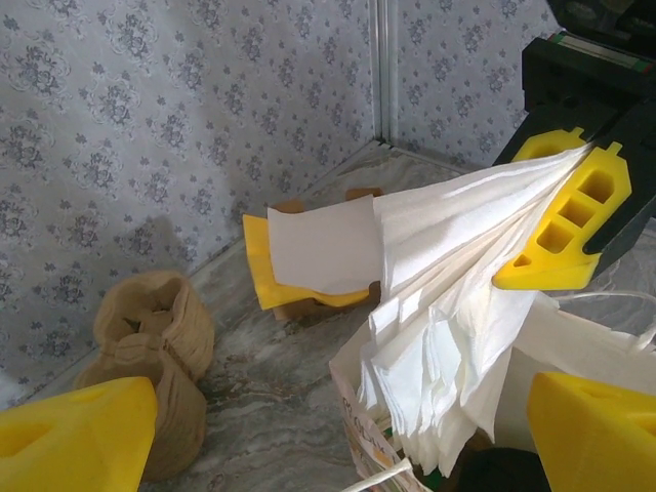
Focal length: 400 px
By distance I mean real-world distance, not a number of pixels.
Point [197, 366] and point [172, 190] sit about 27.8 cm from each other.
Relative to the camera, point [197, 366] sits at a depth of 49.5 cm.
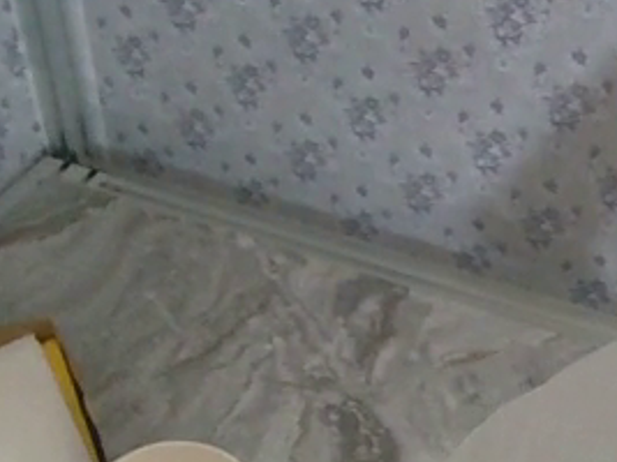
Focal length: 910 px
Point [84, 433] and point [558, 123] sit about 42.5 cm from each other.
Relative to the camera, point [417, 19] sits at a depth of 72.8 cm.
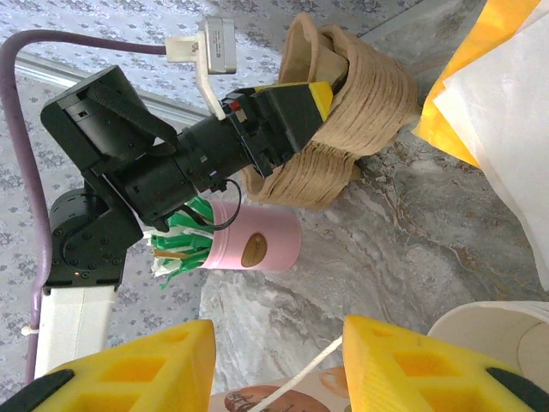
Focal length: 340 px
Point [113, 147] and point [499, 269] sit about 35.4 cm from each other.
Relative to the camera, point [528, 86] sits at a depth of 25.9 cm.
